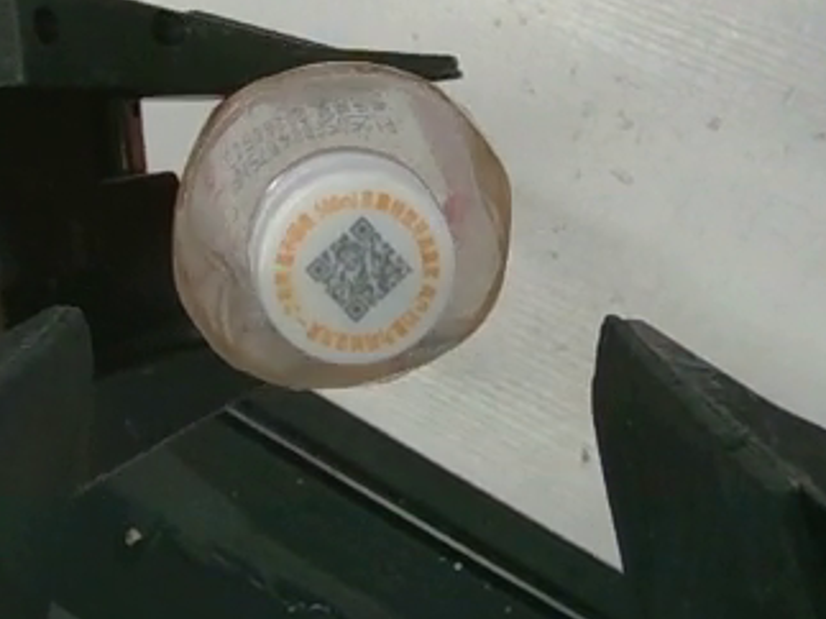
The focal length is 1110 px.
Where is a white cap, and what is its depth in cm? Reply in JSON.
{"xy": [349, 246], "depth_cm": 15.9}
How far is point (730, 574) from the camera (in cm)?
9.1
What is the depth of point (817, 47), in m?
0.465
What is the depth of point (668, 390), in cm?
10.9
